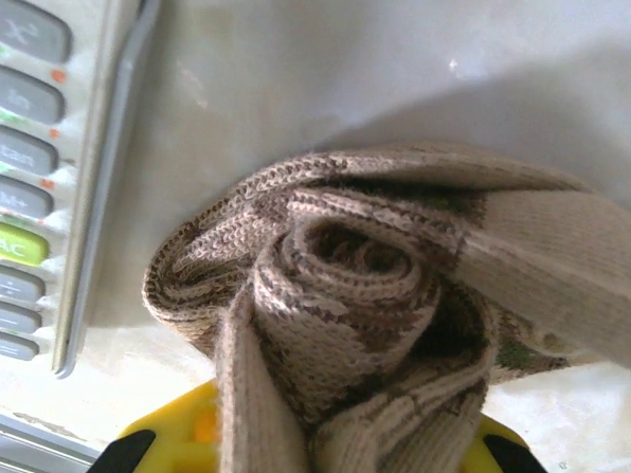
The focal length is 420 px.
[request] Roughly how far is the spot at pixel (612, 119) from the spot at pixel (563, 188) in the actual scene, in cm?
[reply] 1.4
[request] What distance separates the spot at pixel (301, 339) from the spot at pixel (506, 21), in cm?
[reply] 5.8
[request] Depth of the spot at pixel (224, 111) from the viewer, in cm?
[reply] 7.3
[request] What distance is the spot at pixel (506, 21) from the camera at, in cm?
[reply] 6.3
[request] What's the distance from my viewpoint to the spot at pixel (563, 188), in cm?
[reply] 7.7
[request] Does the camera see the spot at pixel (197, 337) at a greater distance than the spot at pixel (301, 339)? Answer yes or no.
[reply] yes
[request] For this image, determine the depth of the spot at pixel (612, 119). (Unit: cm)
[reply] 7.2
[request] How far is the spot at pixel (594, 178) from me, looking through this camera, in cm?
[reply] 8.0
